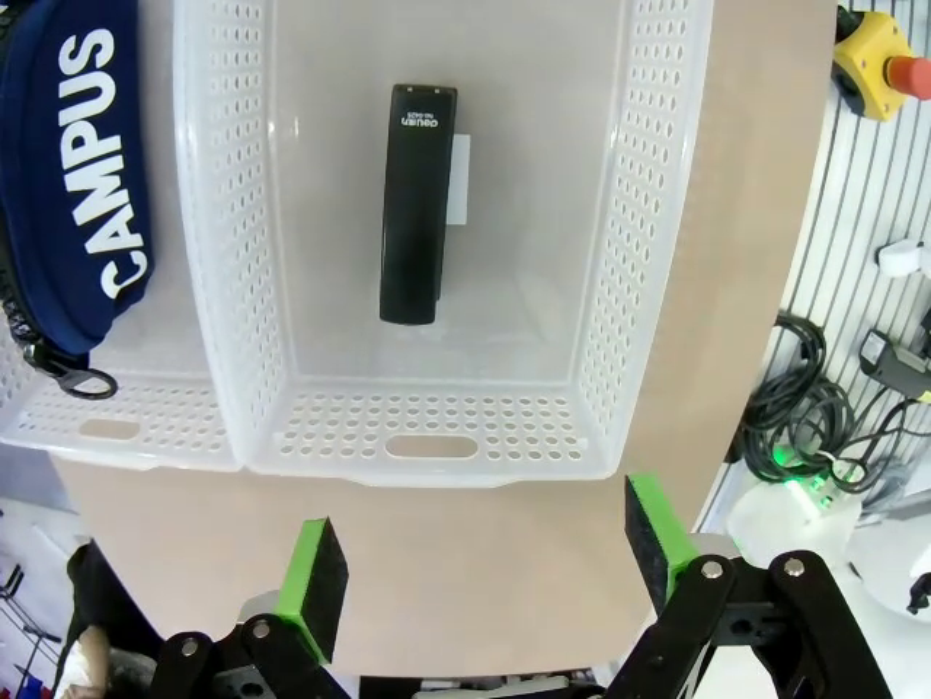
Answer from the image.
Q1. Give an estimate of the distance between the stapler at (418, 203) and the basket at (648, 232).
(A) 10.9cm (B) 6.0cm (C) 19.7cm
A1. (A) 10.9cm

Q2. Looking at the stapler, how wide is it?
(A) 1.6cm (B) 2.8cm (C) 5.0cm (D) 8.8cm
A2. (B) 2.8cm

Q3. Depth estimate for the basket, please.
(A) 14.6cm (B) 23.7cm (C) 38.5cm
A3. (B) 23.7cm

